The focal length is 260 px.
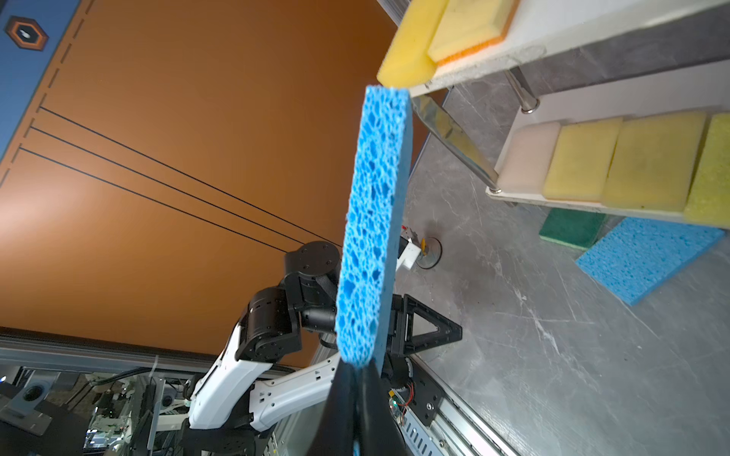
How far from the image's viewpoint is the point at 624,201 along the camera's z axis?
0.33 m

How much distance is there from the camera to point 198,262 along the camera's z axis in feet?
1.97

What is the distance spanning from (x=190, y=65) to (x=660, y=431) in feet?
2.90

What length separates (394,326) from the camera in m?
0.31

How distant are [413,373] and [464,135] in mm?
444

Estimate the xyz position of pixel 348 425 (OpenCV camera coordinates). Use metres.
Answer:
(-0.002, 0.048, 0.065)

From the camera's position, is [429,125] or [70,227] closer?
[429,125]

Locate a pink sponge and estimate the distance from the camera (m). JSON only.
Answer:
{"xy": [527, 154], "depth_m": 0.429}

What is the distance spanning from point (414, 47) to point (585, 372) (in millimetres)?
452

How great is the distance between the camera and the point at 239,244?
2.093ft

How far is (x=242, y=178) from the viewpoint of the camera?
61.0 centimetres

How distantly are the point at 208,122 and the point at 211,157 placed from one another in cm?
7.1

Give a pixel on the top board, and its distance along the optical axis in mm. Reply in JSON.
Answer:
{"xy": [592, 23], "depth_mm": 160}

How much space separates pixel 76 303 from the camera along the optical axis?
0.51 meters

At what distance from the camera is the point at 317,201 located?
2.351 feet

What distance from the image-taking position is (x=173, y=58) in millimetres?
503

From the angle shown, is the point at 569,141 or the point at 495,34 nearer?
the point at 495,34

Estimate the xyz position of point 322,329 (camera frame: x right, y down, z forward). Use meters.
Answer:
(-0.045, 0.134, 0.339)

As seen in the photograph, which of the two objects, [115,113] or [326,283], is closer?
[326,283]
